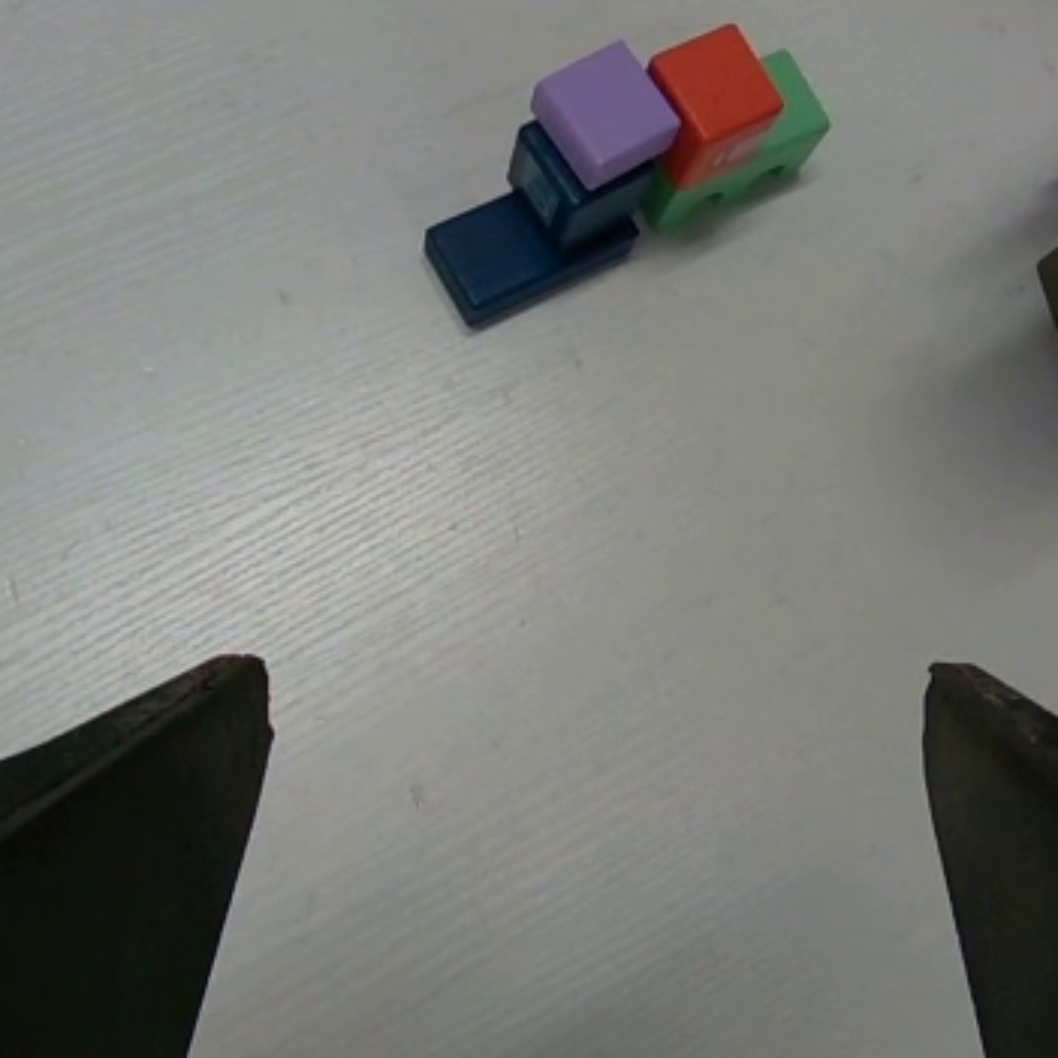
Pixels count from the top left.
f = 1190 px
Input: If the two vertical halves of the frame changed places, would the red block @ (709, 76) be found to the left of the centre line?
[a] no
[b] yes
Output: [b] yes
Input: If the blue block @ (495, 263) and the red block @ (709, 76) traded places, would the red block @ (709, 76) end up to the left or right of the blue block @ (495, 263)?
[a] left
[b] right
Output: [a] left
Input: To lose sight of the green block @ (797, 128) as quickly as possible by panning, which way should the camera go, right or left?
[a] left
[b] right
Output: [a] left
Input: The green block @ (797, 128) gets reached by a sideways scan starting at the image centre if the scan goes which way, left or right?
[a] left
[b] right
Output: [b] right
